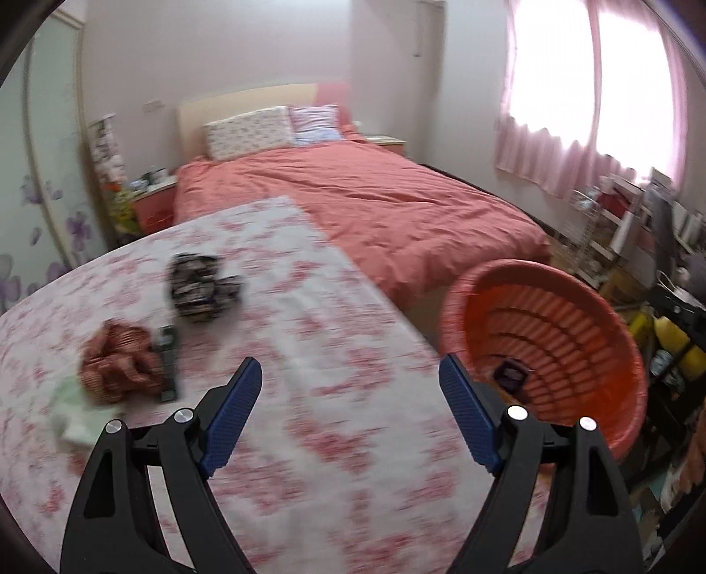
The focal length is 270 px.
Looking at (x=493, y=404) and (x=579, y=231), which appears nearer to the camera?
(x=493, y=404)

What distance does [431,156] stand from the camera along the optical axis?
293.0 centimetres

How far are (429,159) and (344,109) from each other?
1320 mm

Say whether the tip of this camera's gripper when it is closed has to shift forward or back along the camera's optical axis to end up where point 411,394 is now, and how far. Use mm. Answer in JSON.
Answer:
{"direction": "forward", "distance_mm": 48}

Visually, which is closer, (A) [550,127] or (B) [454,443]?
(B) [454,443]

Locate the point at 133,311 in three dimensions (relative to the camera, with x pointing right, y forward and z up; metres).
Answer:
(-0.245, 0.231, -0.025)

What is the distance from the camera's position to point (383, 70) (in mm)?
2123

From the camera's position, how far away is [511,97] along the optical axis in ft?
5.610

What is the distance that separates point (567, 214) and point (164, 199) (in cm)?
320.8

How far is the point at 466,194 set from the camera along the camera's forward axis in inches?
46.08

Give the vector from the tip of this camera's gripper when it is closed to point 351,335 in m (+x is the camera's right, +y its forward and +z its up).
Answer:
(0.000, 0.089, -0.004)

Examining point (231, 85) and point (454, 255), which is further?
point (231, 85)

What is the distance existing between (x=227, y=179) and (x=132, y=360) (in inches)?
61.46

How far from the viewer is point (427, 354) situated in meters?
0.205

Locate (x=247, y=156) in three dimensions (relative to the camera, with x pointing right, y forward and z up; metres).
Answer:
(-0.782, 1.766, 0.985)

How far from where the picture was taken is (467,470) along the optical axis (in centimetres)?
13.2

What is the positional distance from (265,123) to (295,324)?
2.149 metres

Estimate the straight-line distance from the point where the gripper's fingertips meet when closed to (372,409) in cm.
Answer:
6.3

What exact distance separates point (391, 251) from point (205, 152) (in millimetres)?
1922

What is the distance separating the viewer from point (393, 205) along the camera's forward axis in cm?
104.3

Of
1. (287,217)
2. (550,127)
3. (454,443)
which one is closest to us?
(454,443)

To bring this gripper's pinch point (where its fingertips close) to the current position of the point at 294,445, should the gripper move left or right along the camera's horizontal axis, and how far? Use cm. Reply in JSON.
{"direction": "left", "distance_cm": 3.6}

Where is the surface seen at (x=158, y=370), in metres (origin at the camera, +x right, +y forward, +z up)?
(-0.150, 0.164, -0.063)

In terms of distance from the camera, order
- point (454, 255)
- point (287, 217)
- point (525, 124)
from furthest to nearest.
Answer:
point (525, 124) > point (454, 255) > point (287, 217)

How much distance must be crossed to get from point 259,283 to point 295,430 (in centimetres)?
15.9

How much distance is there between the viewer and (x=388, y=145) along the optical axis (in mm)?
2285

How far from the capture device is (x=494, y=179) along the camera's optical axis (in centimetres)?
232.5
